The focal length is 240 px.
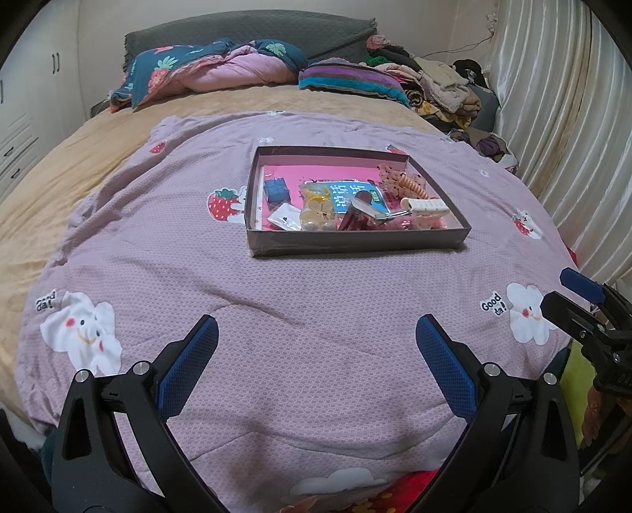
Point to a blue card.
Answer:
[340, 191]

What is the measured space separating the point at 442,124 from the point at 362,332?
188.5cm

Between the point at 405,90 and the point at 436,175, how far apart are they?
4.355 ft

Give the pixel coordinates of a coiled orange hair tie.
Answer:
[412,185]

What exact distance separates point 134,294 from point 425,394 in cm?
30.8

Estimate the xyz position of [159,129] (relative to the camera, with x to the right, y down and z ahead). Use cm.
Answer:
(-43.7, -34.4, 51.5)

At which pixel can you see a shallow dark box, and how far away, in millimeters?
(355, 241), 272 millimeters

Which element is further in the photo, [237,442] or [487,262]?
[487,262]

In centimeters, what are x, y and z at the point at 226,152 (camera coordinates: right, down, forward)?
(-17.2, -19.2, 42.3)

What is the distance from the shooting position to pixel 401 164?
45.2 centimetres

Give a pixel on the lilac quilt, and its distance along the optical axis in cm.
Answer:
[276,300], 23.2 cm

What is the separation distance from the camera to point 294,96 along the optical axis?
88.6 cm

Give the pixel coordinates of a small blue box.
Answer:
[276, 190]

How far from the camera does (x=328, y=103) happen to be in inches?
33.17

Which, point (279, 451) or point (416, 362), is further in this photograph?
point (416, 362)

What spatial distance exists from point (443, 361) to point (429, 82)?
6.474 feet

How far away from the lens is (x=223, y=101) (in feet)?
2.653

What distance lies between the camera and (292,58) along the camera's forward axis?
1.003 meters

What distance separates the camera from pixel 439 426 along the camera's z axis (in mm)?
161

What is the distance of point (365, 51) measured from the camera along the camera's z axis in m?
1.506

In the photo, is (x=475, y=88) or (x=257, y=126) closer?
(x=257, y=126)

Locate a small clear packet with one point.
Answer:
(285, 216)

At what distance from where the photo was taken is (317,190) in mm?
341
